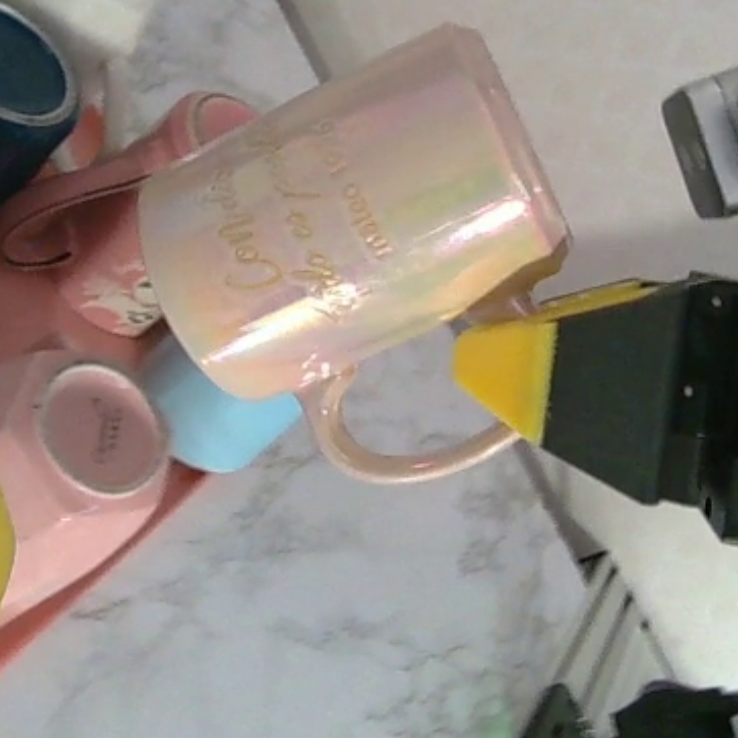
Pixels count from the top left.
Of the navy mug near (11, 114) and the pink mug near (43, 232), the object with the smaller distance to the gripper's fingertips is the navy mug.
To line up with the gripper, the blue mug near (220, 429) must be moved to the right in this image.
